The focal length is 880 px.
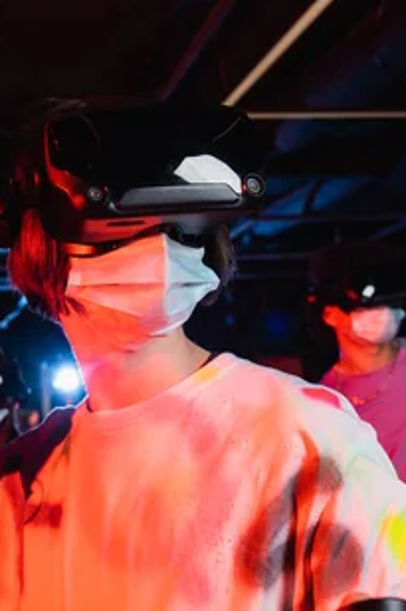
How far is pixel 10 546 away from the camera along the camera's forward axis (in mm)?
1073

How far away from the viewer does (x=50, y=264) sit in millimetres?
1067

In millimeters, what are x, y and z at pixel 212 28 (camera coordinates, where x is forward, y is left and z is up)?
(3697, -40, 1145)

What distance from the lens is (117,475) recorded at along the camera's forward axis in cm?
103

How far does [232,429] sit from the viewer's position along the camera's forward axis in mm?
1005

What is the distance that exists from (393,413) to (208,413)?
1804mm

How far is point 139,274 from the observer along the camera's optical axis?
101cm

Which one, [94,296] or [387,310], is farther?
[387,310]

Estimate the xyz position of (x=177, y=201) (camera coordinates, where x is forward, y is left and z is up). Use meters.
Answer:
(0.94, 0.03, 0.11)

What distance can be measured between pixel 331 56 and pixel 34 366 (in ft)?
10.8

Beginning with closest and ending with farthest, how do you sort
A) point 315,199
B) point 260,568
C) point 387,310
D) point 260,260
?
point 260,568
point 387,310
point 315,199
point 260,260

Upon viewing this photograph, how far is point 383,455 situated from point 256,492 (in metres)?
0.15

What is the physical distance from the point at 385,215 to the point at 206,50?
218 cm

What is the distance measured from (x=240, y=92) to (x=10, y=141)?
3028 mm

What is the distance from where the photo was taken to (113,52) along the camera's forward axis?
510 cm

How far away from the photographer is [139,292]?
1014mm

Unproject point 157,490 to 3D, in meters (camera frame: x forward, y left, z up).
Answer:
(1.01, 0.05, -0.22)

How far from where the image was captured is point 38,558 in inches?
41.3

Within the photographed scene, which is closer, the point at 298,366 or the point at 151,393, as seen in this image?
the point at 151,393

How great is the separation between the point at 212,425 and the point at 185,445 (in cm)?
4

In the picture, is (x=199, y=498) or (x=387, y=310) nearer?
(x=199, y=498)

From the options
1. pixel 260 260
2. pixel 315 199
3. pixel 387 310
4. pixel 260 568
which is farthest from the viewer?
pixel 260 260

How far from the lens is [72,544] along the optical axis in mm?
1026
